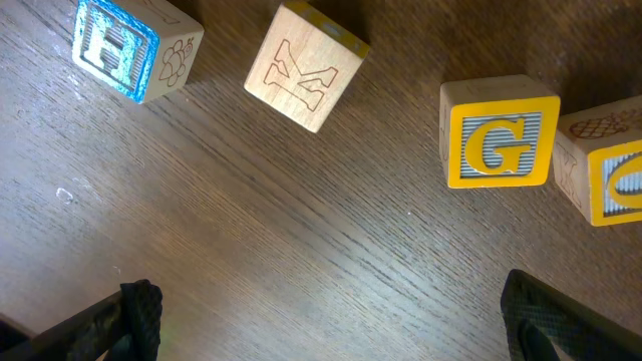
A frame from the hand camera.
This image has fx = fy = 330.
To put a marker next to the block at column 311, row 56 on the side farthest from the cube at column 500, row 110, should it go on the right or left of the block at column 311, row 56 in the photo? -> left
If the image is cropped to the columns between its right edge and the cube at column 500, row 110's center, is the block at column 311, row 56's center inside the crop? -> no
